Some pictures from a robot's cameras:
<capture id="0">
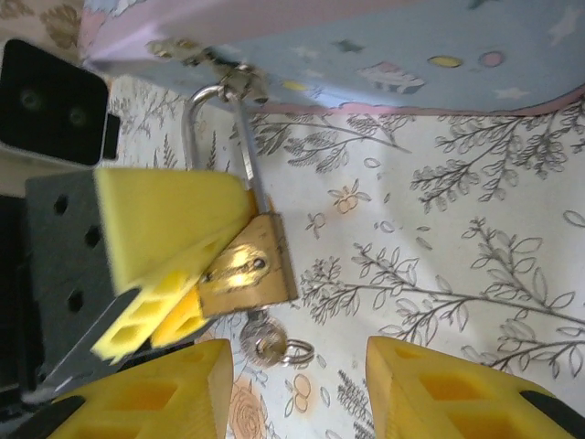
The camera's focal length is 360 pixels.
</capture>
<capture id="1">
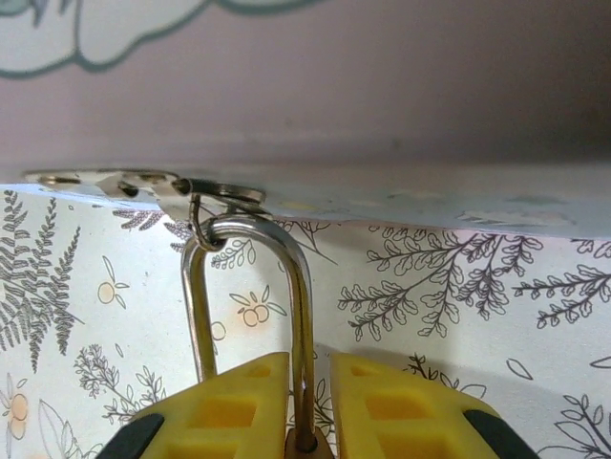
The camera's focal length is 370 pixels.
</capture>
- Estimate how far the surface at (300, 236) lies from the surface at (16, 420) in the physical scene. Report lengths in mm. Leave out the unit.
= 146
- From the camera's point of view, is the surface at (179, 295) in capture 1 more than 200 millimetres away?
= No.
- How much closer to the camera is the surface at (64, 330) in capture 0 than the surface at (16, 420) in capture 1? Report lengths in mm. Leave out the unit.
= 59
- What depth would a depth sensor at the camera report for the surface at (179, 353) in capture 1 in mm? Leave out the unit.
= 119
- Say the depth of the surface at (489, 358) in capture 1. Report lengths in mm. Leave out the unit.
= 83
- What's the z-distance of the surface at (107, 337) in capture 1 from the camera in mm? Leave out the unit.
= 134
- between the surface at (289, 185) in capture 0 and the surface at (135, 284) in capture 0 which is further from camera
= surface at (289, 185) in capture 0
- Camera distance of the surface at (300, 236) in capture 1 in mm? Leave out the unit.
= 106
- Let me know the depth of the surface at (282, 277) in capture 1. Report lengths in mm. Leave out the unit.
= 107
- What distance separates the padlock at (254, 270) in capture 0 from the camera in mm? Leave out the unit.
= 97
